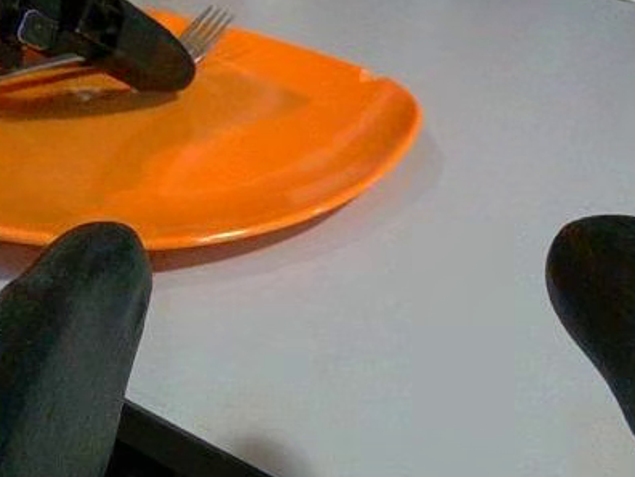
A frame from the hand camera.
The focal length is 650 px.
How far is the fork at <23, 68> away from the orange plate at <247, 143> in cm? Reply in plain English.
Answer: The distance from the fork at <23, 68> to the orange plate at <247, 143> is 9cm.
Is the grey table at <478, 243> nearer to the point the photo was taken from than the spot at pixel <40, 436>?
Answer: No.
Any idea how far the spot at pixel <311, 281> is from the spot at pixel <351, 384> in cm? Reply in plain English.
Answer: A string stretched from the spot at pixel <311, 281> to the spot at pixel <351, 384> would measure 4cm.
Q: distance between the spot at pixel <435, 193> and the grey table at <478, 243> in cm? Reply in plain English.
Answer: From the spot at pixel <435, 193> to the grey table at <478, 243> it is 3cm.
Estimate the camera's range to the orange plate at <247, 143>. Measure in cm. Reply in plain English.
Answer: The camera is separated from the orange plate at <247, 143> by 27cm.
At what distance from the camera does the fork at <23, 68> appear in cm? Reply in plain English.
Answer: From where the picture was taken, the fork at <23, 68> is about 25cm away.
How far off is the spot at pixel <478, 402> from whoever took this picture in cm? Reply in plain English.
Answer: The spot at pixel <478, 402> sits 17cm from the camera.
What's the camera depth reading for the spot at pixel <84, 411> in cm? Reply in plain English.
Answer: From the viewpoint of this photo, the spot at pixel <84, 411> is 8cm away.
